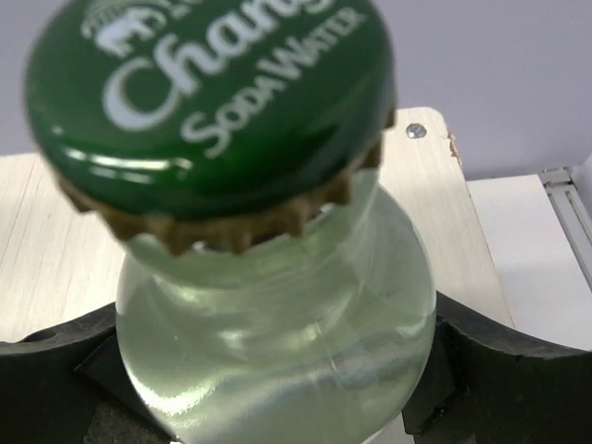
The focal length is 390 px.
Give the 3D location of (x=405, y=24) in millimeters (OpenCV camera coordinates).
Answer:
(110, -200, 385)

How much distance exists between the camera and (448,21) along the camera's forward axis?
1.259 feet

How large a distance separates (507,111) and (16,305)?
0.550 m

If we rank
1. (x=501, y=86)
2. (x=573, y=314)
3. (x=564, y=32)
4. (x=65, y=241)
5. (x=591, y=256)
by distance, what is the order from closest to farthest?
(x=65, y=241)
(x=564, y=32)
(x=501, y=86)
(x=573, y=314)
(x=591, y=256)

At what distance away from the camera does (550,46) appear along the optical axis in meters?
0.416

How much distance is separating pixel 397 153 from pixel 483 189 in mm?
442

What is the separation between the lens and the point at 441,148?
0.225 metres

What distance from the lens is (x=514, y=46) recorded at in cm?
41.4

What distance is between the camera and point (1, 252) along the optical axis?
0.724 ft

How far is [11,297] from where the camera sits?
8.12 inches

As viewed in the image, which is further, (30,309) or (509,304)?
(509,304)

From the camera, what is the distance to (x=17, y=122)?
1.547ft

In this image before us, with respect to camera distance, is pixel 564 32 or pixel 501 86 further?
pixel 501 86

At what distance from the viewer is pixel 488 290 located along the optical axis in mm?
182

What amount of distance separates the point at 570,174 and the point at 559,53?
0.272m

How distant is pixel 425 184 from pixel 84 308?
19.1 centimetres

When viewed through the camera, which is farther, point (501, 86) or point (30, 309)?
point (501, 86)

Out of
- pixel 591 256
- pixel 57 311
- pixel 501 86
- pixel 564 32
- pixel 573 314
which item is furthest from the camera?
pixel 591 256

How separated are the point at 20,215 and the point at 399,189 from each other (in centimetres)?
22.1

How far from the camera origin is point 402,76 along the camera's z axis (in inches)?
17.47

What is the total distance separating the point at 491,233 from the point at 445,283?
43.6cm

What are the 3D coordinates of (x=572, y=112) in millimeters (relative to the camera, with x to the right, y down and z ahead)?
(375, -149, 508)

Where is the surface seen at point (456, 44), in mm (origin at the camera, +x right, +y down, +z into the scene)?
(173, -192, 408)
